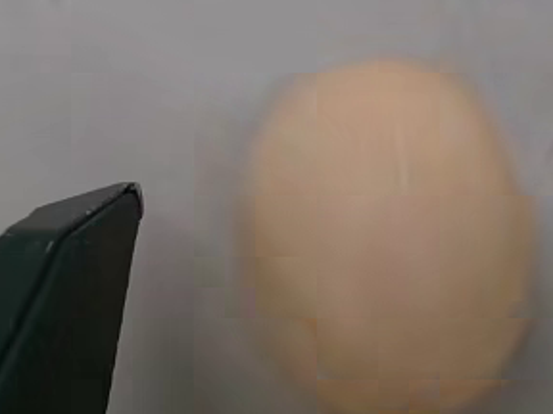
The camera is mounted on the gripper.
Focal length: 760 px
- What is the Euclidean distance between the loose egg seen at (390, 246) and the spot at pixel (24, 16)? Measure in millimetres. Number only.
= 76
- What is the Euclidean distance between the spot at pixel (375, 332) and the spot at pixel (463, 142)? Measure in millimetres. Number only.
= 27
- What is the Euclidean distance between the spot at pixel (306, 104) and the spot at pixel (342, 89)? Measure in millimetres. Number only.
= 5
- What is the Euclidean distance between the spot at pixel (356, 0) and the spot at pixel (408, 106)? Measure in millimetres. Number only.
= 44
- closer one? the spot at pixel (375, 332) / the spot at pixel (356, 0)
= spot at pixel (375, 332)
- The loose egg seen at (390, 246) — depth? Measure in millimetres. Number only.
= 89
